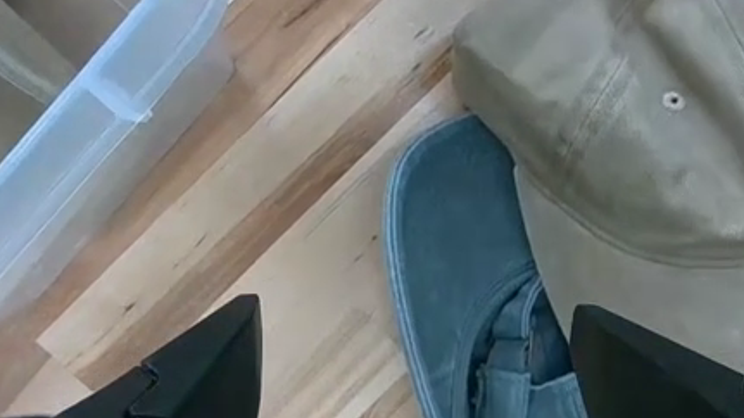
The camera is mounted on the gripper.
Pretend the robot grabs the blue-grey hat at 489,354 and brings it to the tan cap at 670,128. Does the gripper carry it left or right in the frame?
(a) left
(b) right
b
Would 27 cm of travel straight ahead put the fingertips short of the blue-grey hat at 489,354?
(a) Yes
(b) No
b
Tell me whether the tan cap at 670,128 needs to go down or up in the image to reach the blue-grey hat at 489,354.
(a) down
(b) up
a
